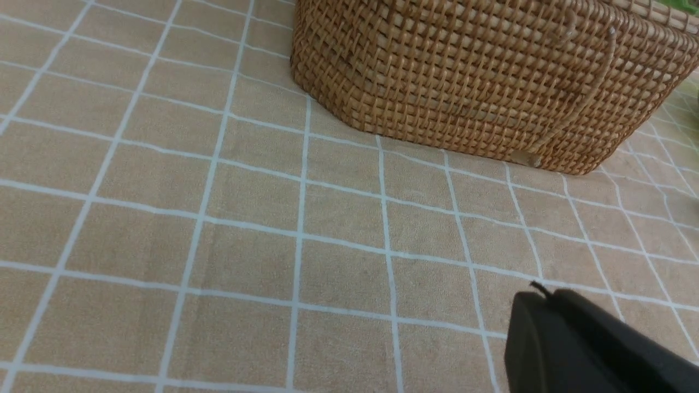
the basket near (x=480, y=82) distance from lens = 29.3 cm
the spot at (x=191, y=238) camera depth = 23.2 cm
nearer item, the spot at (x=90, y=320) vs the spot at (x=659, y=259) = the spot at (x=90, y=320)
